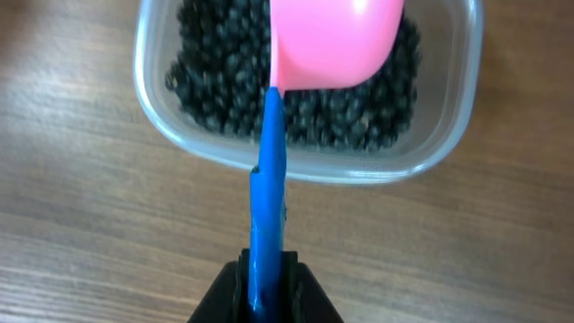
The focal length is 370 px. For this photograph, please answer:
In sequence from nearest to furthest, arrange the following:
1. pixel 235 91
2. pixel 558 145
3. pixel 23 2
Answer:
1. pixel 235 91
2. pixel 23 2
3. pixel 558 145

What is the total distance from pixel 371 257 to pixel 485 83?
0.139m

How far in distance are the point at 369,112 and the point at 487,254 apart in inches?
5.23

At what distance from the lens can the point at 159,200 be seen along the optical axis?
0.793 ft

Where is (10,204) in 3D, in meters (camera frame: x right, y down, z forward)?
(-0.184, 0.029, 0.236)

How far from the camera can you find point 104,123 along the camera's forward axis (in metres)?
0.237

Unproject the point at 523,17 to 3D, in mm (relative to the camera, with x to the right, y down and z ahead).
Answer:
(159, -97, 250)

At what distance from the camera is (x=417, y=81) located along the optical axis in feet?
0.689

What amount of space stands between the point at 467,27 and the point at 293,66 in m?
0.109

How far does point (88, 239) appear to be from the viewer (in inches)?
9.45

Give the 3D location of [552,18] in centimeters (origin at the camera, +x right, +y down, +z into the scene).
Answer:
(17.9, -9.6, 25.1)

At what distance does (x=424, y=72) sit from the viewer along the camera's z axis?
206 mm

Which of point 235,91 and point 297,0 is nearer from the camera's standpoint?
point 297,0

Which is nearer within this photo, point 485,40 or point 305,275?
point 305,275

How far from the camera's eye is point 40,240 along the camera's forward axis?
23.8 centimetres

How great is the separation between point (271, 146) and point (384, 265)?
0.187m

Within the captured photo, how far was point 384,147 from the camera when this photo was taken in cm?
20.9

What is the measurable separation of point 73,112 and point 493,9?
28.9 cm

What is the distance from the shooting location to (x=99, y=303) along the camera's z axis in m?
0.243

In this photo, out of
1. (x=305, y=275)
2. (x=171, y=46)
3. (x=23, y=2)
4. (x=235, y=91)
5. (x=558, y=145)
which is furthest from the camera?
(x=558, y=145)

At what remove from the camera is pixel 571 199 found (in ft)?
0.846

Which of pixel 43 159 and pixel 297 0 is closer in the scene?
pixel 297 0
